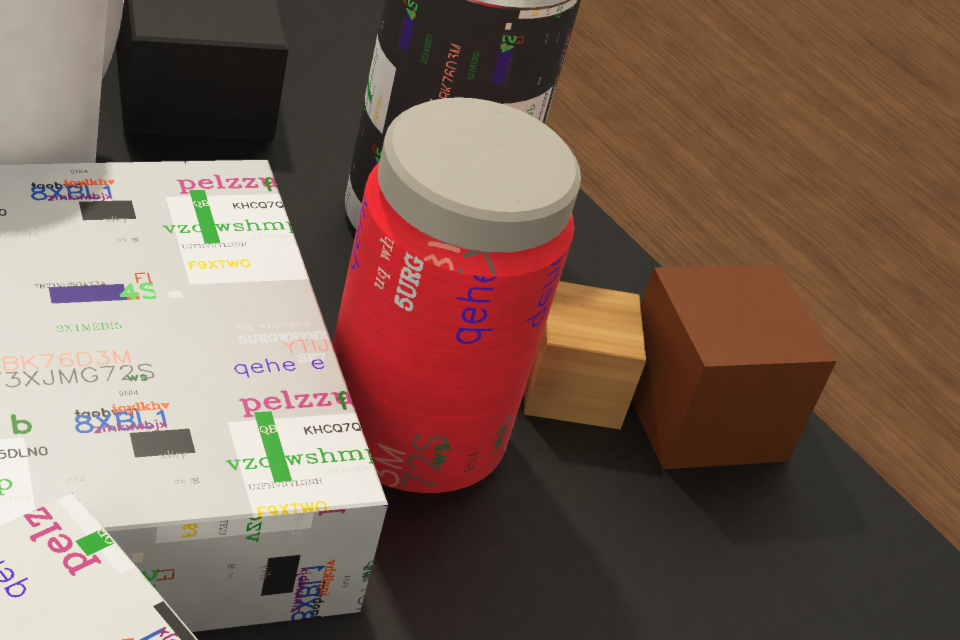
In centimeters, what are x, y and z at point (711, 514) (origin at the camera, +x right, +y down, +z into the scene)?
(7.7, 6.5, 56.6)

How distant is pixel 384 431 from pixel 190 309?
70mm

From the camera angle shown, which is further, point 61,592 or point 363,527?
point 363,527

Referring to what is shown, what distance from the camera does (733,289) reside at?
22.79 inches

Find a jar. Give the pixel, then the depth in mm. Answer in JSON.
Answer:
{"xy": [452, 286], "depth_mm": 481}

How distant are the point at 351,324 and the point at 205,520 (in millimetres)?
87

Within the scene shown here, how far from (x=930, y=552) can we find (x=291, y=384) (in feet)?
0.75

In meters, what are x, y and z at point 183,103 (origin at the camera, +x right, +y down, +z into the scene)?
(-0.113, -0.083, 0.647)

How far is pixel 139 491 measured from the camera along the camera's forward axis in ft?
1.50

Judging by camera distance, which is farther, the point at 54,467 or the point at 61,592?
the point at 54,467

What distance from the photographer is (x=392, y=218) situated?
484 mm

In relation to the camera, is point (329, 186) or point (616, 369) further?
point (329, 186)

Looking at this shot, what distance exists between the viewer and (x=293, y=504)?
46.4cm

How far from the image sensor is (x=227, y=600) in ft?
1.57

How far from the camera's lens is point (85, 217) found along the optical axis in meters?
0.54

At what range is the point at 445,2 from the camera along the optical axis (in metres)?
0.55

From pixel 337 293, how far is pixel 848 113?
5.465 ft

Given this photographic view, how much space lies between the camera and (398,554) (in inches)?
20.62
